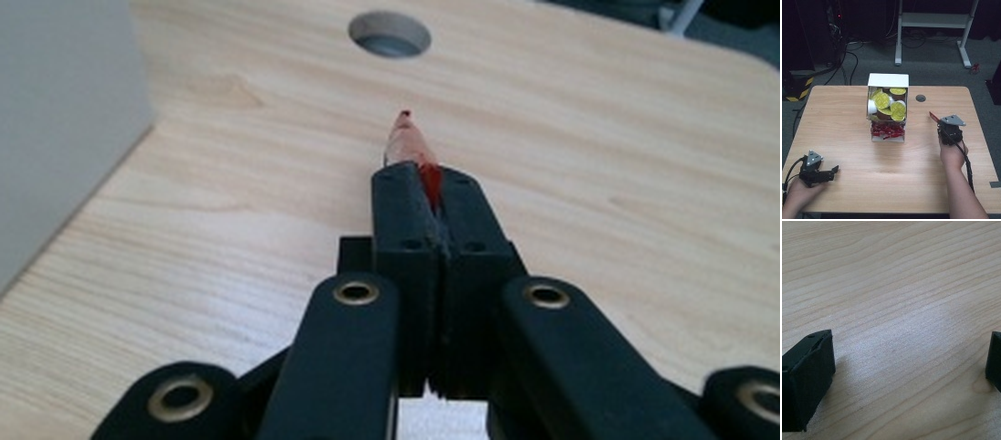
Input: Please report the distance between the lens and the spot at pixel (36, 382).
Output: 168 mm.
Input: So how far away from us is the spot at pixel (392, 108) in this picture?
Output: 274 mm.
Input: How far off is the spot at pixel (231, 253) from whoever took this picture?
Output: 207 mm.
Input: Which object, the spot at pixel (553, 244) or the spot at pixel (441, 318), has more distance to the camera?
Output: The spot at pixel (553, 244).
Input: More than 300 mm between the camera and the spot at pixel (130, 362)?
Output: No.
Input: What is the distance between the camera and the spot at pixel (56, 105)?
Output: 177 mm.
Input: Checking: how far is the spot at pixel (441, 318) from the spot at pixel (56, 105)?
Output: 162 mm.
